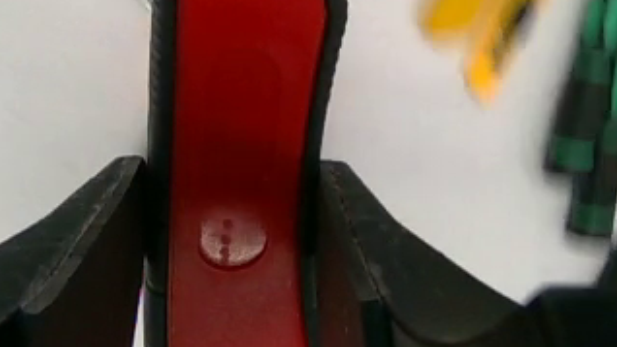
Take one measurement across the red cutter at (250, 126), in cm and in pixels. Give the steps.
Physical size ≈ 3.0 cm
Edges: (147, 123), (322, 129)
Size in pixels = √((322 − 147)² + (129 − 123)²) = 175 px
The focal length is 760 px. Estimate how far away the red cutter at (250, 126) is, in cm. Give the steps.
Depth = focal length × physical size ÷ size in pixels = 760 × 3.0 ÷ 175 = 13.0 cm
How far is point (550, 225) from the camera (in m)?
0.313
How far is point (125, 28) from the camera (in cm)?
24.4
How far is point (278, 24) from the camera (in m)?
0.121
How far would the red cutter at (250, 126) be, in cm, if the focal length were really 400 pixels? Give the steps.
Depth = focal length × physical size ÷ size in pixels = 400 × 3.0 ÷ 175 = 6.9 cm
